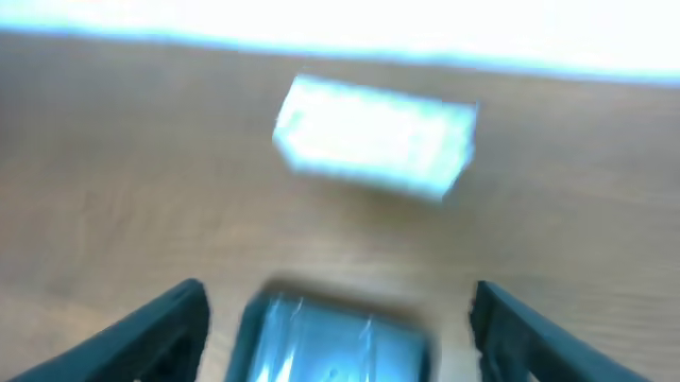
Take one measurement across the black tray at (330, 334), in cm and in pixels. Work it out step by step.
Real span ~ 19.1 cm
Opposite edges: (237, 336), (428, 336)
Apparent span = 428 - 237 = 191 px
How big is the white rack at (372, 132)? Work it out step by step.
Real span ~ 21.6 cm
Opposite edges: (277, 121), (471, 156)
Apparent span = sqrt((471 - 277)**2 + (156 - 121)**2) = 197 px
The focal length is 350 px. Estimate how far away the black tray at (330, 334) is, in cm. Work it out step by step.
Distance = focal length * real span / apparent span = 350 * 19.1 / 191 = 35.0 cm
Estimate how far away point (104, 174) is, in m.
0.446
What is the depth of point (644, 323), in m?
0.323
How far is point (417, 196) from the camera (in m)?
0.386
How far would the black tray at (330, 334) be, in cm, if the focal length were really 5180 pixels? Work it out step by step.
Distance = focal length * real span / apparent span = 5180 * 19.1 / 191 = 518.0 cm
